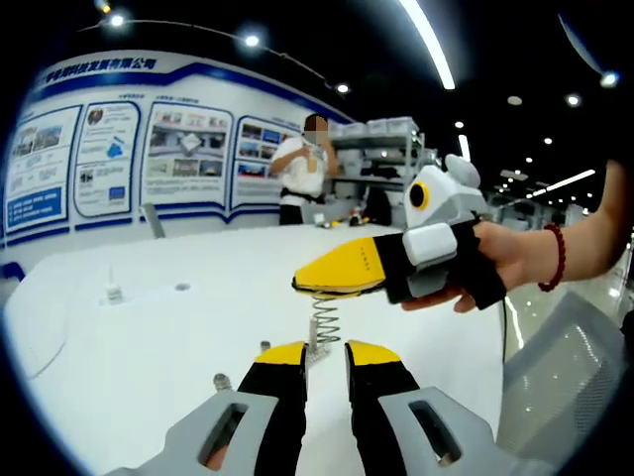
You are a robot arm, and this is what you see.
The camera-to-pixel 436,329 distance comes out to 0.3 m.
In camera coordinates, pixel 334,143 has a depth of 2.8 m.
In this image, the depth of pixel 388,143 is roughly 2.4 m.
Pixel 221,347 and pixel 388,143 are 2.8 m apart.
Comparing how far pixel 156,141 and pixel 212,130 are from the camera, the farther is pixel 212,130.
